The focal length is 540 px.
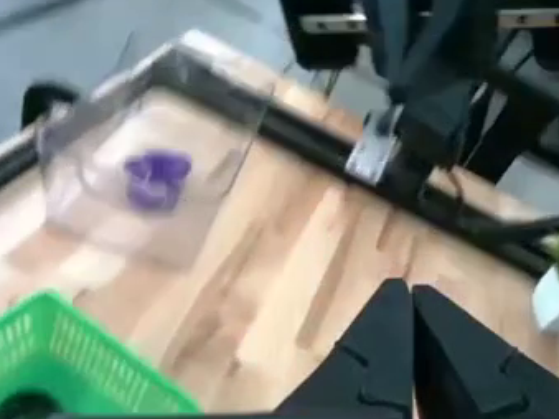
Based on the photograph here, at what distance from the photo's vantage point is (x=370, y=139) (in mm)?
796

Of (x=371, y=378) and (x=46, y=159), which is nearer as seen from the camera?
(x=371, y=378)

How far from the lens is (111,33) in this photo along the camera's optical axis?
2.45 meters

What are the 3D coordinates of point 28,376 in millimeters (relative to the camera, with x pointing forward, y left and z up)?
(434, 185, -126)

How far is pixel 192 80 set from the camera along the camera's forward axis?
2.530 feet

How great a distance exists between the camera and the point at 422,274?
649 mm

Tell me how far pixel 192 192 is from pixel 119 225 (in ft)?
0.35

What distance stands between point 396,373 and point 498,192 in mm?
831

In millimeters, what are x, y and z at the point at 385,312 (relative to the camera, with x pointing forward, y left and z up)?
(88, -18, -17)

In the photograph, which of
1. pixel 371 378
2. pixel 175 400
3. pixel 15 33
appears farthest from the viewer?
pixel 15 33

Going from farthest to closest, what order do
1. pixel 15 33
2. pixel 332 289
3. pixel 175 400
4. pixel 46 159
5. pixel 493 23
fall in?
pixel 15 33 > pixel 332 289 > pixel 46 159 > pixel 175 400 > pixel 493 23

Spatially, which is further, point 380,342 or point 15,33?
point 15,33

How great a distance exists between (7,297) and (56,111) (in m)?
0.25

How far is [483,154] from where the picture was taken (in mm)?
999

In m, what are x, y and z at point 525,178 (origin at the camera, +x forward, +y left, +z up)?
(0.982, -0.479, 0.060)

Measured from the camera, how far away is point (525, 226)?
675 mm

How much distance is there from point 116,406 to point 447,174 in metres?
0.57

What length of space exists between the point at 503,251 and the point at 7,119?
1.71m

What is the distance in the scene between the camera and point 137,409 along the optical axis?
0.43 meters

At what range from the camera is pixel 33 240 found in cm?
53.0

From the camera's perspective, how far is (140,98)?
73.6 centimetres

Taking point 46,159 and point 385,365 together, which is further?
point 46,159

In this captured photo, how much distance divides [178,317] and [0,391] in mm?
146
